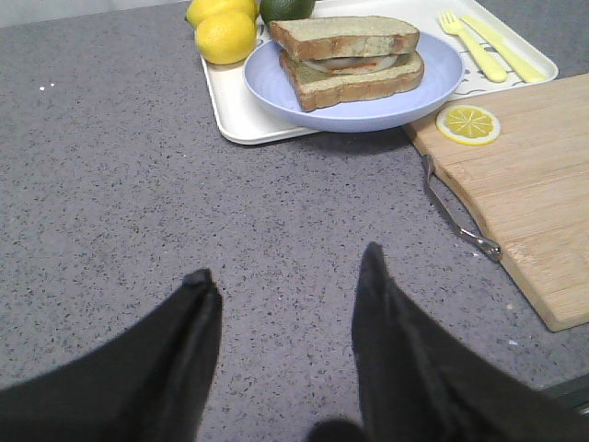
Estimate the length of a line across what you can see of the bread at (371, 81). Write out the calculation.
Actual size ≈ 13.3 cm
Edge pixels: (289, 80), (419, 82)
Size in the image = √((419 - 289)² + (82 - 80)²) = 130 px
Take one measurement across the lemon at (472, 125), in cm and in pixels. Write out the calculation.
Actual size ≈ 5.9 cm
Edge pixels: (436, 125), (500, 125)
Size in the image = 500 - 436 = 64 px
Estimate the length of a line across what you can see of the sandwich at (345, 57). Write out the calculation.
Actual size ≈ 14.1 cm
Edge pixels: (281, 67), (415, 47)
Size in the image = √((415 - 281)² + (67 - 47)²) = 135 px
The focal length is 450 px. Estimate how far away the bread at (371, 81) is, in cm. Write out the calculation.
Distance = focal length · actual size / size in the image = 450 · 13.3 / 130 = 46.0 cm
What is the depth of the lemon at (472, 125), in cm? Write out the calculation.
Distance = focal length · actual size / size in the image = 450 · 5.9 / 64 = 41.5 cm
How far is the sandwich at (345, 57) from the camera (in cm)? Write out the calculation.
Distance = focal length · actual size / size in the image = 450 · 14.1 / 135 = 47.0 cm
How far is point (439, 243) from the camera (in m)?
0.356
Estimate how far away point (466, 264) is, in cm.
34.2
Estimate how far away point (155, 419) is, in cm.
7.3
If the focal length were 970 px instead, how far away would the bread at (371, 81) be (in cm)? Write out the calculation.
Distance = focal length · actual size / size in the image = 970 · 13.3 / 130 = 99.2 cm
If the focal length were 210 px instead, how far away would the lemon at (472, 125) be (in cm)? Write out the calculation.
Distance = focal length · actual size / size in the image = 210 · 5.9 / 64 = 19.4 cm
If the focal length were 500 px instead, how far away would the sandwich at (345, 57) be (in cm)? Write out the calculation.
Distance = focal length · actual size / size in the image = 500 · 14.1 / 135 = 52.2 cm
